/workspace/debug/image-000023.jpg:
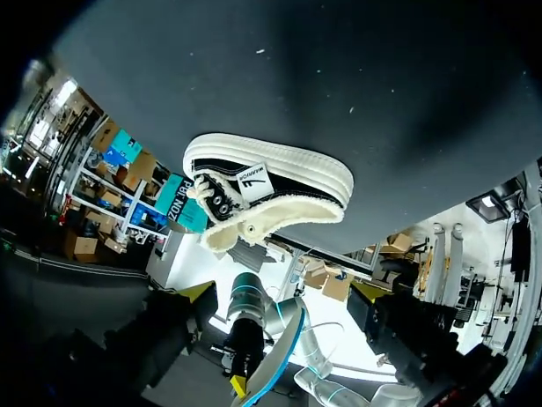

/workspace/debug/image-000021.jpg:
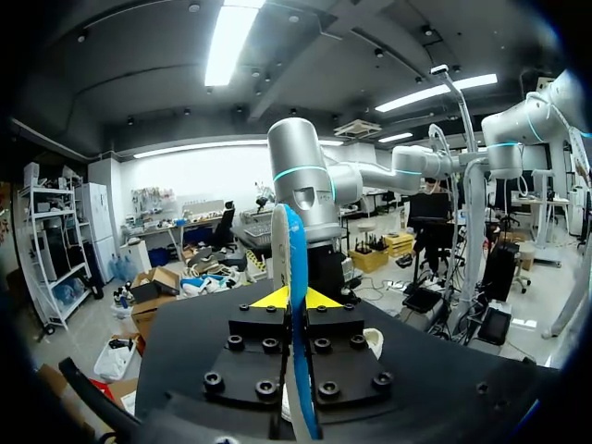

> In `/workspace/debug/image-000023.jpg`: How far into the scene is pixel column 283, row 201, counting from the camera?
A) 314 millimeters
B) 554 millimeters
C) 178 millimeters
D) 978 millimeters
C
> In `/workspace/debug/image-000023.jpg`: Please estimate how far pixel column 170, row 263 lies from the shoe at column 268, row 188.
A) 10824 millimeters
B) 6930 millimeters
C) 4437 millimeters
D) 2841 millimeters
C
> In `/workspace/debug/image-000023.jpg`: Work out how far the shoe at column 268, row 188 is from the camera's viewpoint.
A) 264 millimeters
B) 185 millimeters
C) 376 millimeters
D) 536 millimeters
B
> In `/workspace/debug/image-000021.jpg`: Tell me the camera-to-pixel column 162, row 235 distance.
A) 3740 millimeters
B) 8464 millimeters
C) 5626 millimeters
A
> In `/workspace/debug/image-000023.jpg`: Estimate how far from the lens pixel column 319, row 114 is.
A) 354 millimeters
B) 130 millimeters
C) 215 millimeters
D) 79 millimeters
B
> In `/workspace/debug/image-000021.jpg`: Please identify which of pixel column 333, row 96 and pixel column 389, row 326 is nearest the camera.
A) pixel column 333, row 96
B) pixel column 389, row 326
B
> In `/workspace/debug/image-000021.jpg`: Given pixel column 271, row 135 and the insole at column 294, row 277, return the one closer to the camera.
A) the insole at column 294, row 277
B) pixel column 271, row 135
A
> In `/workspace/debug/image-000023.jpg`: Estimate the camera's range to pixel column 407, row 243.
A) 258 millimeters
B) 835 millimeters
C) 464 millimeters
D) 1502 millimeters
D
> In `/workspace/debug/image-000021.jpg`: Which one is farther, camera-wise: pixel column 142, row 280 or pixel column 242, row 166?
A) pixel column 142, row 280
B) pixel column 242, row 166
B
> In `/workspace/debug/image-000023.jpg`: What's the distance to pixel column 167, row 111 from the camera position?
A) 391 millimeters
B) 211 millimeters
B
